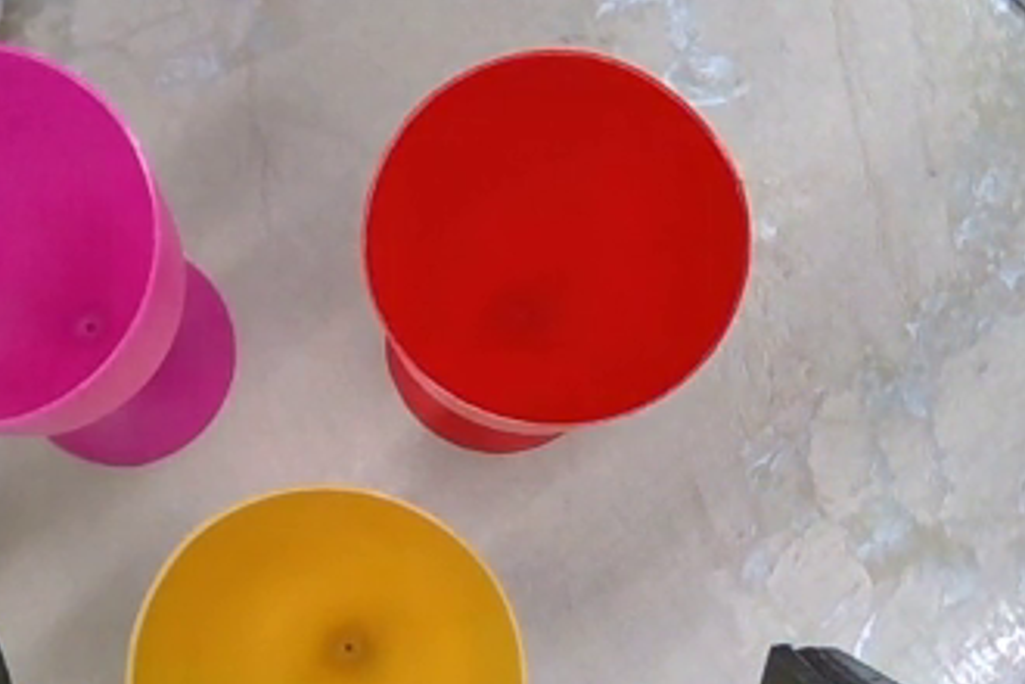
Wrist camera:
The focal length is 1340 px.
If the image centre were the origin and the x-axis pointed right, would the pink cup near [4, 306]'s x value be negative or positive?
Negative
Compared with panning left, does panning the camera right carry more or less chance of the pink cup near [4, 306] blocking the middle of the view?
Less
